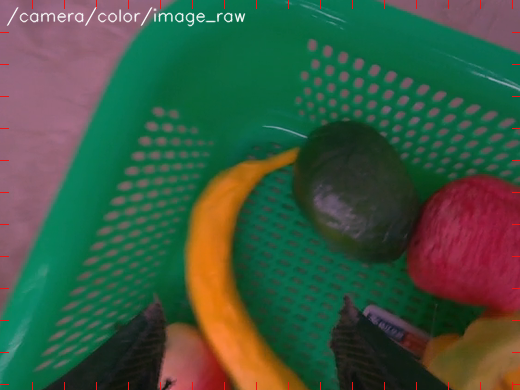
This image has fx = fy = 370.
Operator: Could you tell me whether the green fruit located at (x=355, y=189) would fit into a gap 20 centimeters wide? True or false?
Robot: True
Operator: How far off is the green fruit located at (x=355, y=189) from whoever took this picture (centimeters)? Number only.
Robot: 17.5
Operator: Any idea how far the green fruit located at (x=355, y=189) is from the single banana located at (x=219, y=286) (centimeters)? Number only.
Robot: 8.8
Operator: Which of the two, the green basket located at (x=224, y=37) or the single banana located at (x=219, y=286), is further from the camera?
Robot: single banana
